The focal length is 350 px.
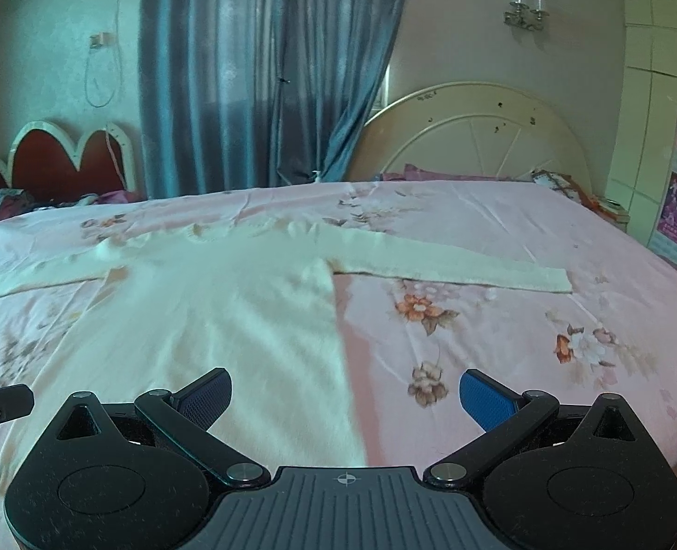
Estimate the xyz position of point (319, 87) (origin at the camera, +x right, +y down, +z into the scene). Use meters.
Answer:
(-0.101, -0.966, 1.596)

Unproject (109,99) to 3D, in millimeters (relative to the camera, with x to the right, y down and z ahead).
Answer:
(-1304, -1013, 1471)

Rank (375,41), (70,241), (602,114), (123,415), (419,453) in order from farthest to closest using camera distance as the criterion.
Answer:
(602,114), (375,41), (70,241), (419,453), (123,415)

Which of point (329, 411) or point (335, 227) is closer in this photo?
point (329, 411)

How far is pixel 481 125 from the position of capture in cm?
175.9

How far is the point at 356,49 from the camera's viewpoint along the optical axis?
150.0 cm

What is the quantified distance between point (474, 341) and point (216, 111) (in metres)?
1.735

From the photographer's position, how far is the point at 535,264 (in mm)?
486

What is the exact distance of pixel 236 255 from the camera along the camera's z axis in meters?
0.507

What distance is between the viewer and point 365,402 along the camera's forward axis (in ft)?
0.925

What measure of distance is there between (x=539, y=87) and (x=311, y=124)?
1434mm

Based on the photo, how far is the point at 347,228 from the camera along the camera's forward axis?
60.6 cm

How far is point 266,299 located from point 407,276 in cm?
18.9

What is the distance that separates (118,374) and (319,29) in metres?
1.786

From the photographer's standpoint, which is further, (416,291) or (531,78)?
(531,78)

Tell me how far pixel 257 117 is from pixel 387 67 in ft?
2.343

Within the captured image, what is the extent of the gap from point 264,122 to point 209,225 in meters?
1.234

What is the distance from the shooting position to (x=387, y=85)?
1.634 meters

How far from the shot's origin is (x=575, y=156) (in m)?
1.874

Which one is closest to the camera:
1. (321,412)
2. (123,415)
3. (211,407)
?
(123,415)

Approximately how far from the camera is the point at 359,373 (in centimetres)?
31.2

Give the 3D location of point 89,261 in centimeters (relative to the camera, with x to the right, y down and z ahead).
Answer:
(-43.6, -2.8, 49.4)

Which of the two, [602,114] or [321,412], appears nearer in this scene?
[321,412]
